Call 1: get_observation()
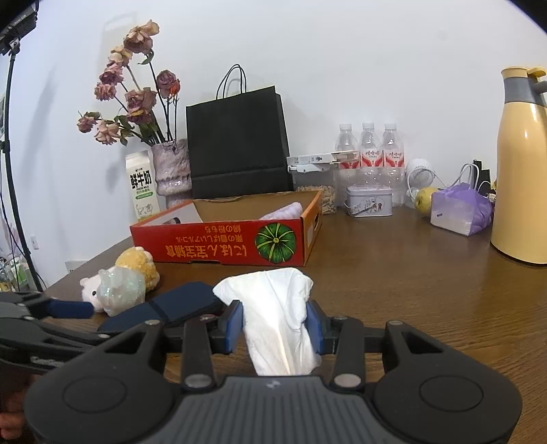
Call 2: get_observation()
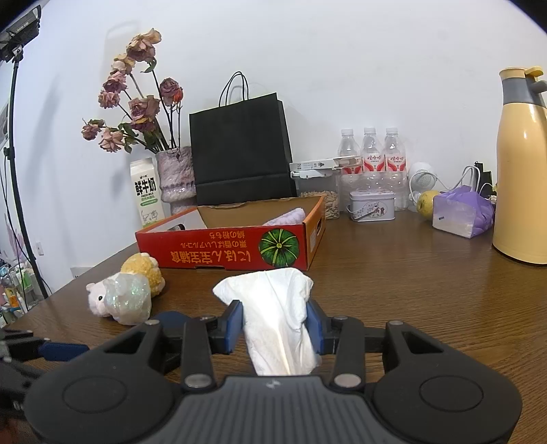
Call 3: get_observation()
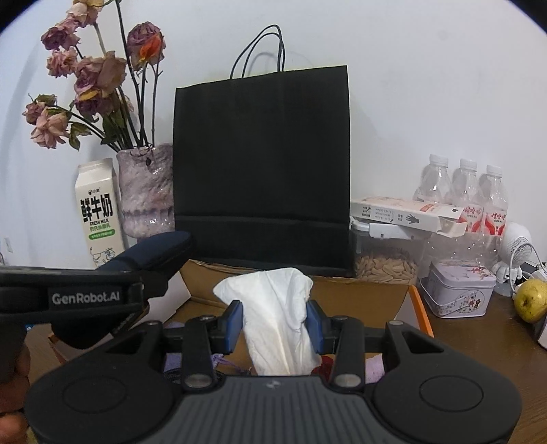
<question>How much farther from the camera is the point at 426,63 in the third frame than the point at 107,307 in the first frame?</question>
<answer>0.069 m</answer>
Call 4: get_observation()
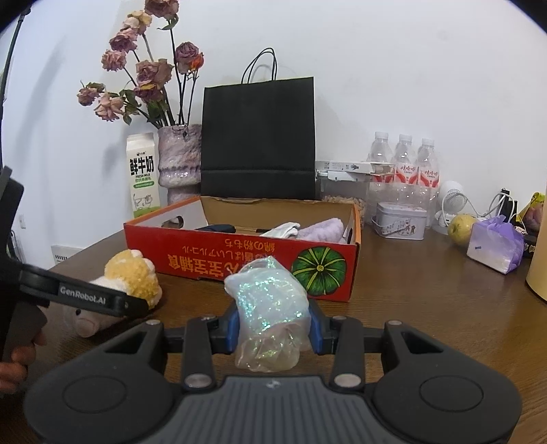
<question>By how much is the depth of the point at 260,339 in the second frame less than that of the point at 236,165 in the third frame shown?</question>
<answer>0.200 m</answer>
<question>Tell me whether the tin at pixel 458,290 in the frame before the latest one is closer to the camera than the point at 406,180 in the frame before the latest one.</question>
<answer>yep</answer>
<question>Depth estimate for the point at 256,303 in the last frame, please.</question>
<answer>0.122 m</answer>
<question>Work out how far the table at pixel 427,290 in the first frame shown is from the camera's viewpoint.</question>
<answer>0.250 m</answer>
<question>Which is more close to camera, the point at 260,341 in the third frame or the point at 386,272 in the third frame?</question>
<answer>the point at 260,341 in the third frame</answer>
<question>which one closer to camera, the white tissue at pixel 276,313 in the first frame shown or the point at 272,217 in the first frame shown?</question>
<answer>the white tissue at pixel 276,313 in the first frame shown</answer>
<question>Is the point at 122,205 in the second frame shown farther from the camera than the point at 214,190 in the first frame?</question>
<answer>yep</answer>
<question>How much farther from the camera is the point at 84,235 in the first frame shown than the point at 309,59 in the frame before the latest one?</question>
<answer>0.589 m</answer>
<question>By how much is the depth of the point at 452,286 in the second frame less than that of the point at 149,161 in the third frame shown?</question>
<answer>0.080 m</answer>
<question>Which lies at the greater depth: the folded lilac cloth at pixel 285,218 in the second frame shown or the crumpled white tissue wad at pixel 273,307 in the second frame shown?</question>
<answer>the folded lilac cloth</answer>
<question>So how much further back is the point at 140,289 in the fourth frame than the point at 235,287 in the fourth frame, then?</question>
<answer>0.095 m</answer>
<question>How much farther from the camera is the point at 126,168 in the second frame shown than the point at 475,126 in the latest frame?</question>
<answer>0.330 m</answer>
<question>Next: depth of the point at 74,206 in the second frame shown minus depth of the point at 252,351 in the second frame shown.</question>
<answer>0.791 m</answer>
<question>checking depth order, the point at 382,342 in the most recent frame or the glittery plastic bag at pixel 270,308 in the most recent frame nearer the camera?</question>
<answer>the point at 382,342 in the most recent frame</answer>
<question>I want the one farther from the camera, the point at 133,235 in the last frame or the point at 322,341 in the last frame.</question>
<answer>the point at 133,235 in the last frame</answer>
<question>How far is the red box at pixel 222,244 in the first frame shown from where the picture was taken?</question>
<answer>0.373 m</answer>
